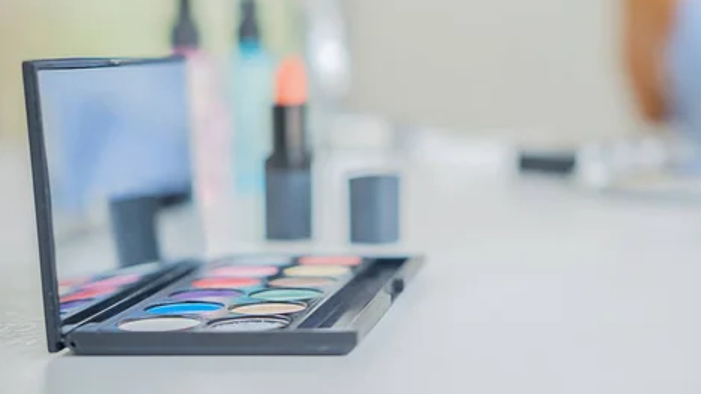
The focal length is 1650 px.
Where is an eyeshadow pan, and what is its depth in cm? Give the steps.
Position in the image: (159, 324)
Endpoints: (118, 326), (198, 323)
Size in the image = √((198 - 118)² + (326 - 323)²) = 80 px
Real size ≈ 2.6 cm
Depth = focal length · real size / size in the image = 1650 · 2.6 / 80 = 53.6 cm
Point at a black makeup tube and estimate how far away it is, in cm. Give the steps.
Position in the image: (289, 163)
Endpoints: (287, 239), (289, 61)
Size in the image = √((289 - 287)² + (239 - 61)²) = 178 px
Real size ≈ 7.8 cm
Depth = focal length · real size / size in the image = 1650 · 7.8 / 178 = 72.3 cm
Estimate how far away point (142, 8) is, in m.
1.00
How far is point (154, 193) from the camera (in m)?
0.65
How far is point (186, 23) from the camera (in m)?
0.81
